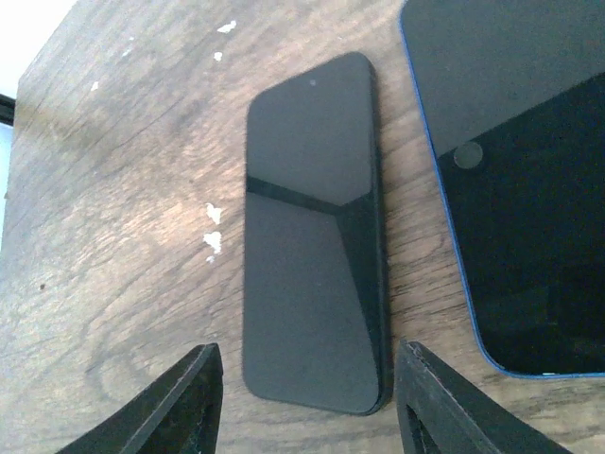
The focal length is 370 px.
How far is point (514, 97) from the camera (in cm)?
12.0
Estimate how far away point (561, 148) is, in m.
0.110
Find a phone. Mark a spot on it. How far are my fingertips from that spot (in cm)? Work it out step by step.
Where the fingertips would meet: at (308, 365), depth ≈ 9.5 cm
Phone: at (318, 338), depth ≈ 14.8 cm
Ahead = object depth - fingertip depth = 14.8 - 9.5 = 5.3 cm
Right of the fingertips ≈ 0.4 cm
Down from the fingertips ≈ 0.8 cm
Straight-line distance = √(ahead² + right² + down²) = √(5.3² + 0.4² + 0.8²) = 5.4 cm
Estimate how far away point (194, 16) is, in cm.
26.5
